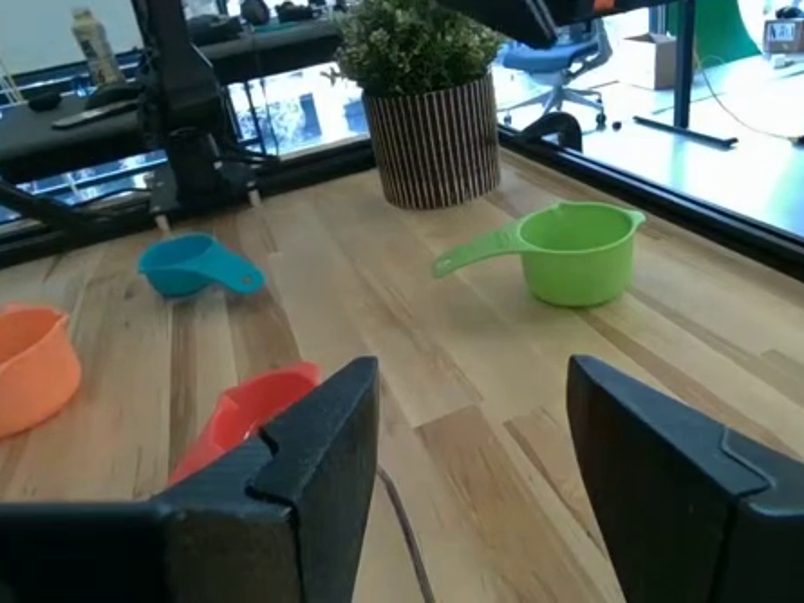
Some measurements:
Query: Would a 80 mm advance of the TCP along its approach vector fall short of the separate red cup at (266,394)? (Y/N)
Result: Y
Query: What's the camera depth reading for the light blue cup at (186,262)?
Result: Relative to the camera, the light blue cup at (186,262) sits at a depth of 489 mm.
Query: is the separate red cup at (266,394) on the gripper's right side
(Y/N)
Result: N
Query: Relative to my fingertips, how far to the side is the light blue cup at (186,262)?
Result: I need to move sideways to line up with the light blue cup at (186,262), and the move is 211 mm left.
